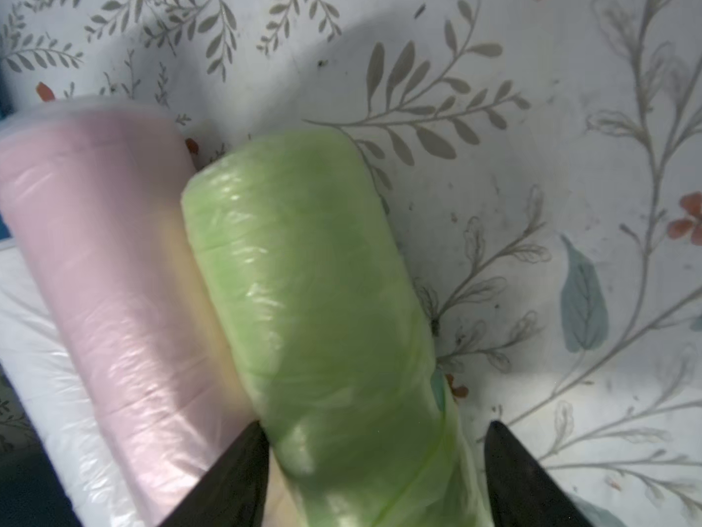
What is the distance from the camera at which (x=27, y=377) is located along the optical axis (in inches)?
4.61

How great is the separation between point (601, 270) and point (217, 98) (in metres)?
0.136

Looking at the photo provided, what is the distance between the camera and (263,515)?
0.312 ft

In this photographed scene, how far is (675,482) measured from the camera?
100mm

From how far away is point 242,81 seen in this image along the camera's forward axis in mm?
115

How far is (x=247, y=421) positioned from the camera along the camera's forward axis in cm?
9.6

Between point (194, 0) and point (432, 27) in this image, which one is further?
point (194, 0)

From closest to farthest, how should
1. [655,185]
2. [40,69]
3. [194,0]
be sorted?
[655,185]
[194,0]
[40,69]

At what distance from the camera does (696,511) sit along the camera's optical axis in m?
0.100

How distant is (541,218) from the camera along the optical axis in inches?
3.75

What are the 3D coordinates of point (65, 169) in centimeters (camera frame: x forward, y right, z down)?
(8.8, -6.9, -2.2)

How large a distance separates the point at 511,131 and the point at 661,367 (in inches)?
3.20

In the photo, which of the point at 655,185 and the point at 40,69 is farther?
the point at 40,69

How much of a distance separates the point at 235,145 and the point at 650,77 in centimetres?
12.7

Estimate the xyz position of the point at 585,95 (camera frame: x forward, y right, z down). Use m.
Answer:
(0.085, 0.065, -0.043)

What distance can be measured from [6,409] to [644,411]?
29.7 cm

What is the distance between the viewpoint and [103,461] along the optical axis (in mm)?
117

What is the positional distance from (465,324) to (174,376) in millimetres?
86

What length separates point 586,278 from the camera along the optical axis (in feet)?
0.312

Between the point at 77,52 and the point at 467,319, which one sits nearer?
the point at 467,319

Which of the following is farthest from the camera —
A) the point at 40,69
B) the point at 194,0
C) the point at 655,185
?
the point at 40,69

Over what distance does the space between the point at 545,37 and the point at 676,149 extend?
0.045m

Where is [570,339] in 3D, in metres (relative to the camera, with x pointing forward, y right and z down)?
(0.100, 0.070, 0.022)
